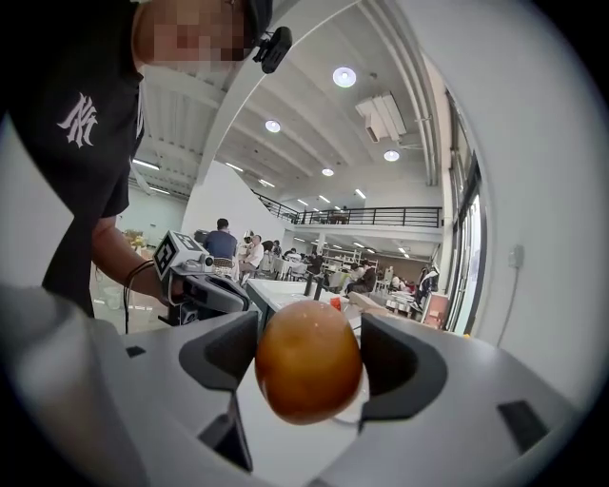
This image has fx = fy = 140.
Operator: Find the distance between the surface at [210, 156] and the camera.
1) 4.83 meters
2) 2.06 meters
3) 3.15 meters
Robot: 2)
Operator: Is it the surface at [402, 167] or the surface at [404, 262] that's closer to the camera?
1) the surface at [404, 262]
2) the surface at [402, 167]
Robot: 2)
Operator: Determine whether the surface at [426, 245] is positioned farther from the camera than the surface at [326, 186].
1) No
2) Yes
Robot: 1)
Operator: I want to know how far the surface at [284, 210] is from the camera.
1) 4.30 meters
2) 7.63 meters
Robot: 2)
Operator: What depth does the camera see the surface at [295, 147] at?
1) 5.26 meters
2) 2.84 meters
3) 9.75 meters
Robot: 1)
